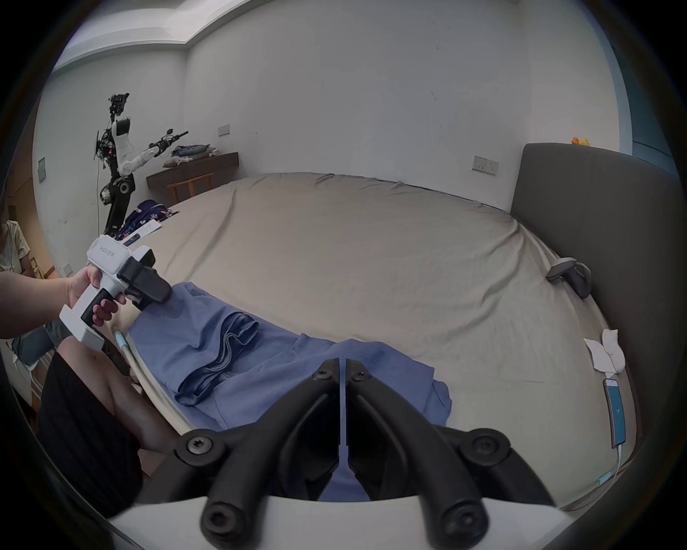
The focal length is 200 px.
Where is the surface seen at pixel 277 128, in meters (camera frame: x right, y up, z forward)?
(-0.519, 1.161, 1.279)

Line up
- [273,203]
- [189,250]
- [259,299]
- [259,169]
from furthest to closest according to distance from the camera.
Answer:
[259,169], [273,203], [189,250], [259,299]

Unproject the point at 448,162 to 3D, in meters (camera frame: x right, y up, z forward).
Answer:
(0.679, 0.726, 1.066)

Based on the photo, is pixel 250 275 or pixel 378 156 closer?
pixel 250 275

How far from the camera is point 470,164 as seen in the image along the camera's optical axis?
3.328ft

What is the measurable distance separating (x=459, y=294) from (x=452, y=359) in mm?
151

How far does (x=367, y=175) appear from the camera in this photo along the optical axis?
1305 mm

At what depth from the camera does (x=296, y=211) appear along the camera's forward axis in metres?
0.679

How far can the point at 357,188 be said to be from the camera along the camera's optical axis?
3.373 feet

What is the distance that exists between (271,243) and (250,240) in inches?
2.70

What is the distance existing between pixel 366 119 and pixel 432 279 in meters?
1.252

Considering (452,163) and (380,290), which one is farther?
(452,163)

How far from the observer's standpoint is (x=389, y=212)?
0.708 metres

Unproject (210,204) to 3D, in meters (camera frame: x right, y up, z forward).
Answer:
(-0.646, 0.346, 0.814)

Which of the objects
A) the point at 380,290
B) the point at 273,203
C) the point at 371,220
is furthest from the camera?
the point at 273,203

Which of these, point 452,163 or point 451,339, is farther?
point 452,163

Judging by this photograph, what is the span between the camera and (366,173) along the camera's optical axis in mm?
1299

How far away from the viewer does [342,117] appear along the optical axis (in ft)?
3.669

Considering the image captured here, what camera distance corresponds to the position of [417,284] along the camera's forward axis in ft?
1.205

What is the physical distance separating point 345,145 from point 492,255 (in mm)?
1201

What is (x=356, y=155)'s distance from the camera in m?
1.249

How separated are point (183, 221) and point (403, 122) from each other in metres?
1.332

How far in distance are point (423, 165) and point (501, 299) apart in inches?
44.67
